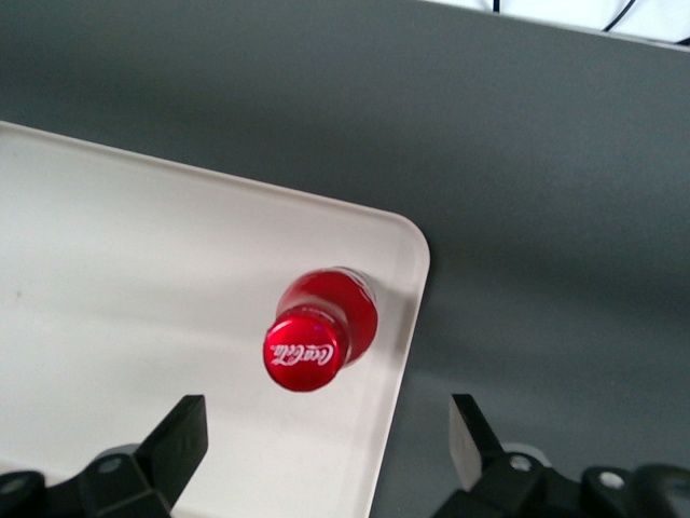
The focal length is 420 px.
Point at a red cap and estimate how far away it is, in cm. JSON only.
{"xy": [305, 344], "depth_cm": 13.8}
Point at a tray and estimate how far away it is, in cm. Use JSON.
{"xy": [147, 269], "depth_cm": 32.2}
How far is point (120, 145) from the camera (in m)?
0.323
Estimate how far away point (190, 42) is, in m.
0.322
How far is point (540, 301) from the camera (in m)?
0.317
